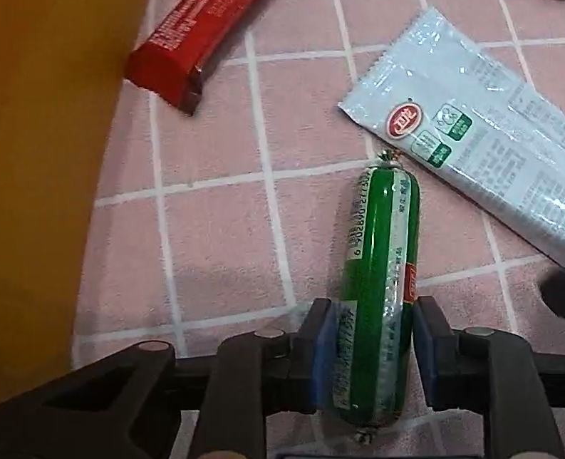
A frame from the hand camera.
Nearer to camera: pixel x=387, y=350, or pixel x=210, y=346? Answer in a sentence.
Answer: Out of pixel x=387, y=350 and pixel x=210, y=346, closest to the camera is pixel x=387, y=350.
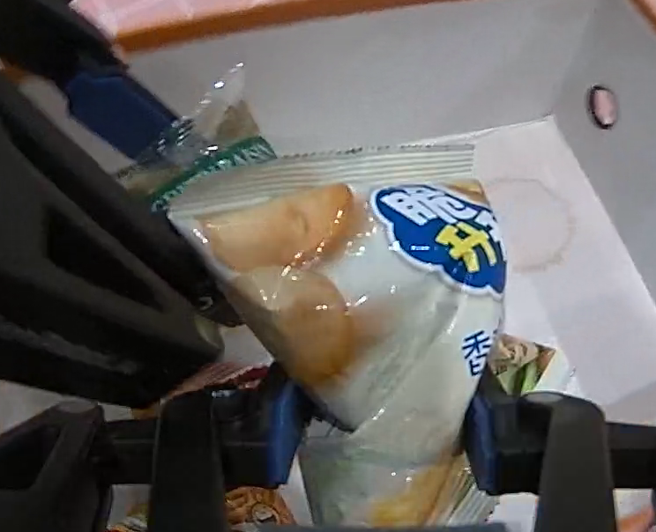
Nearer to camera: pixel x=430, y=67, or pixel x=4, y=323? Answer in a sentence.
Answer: Out of pixel x=430, y=67 and pixel x=4, y=323, closest to the camera is pixel x=4, y=323.
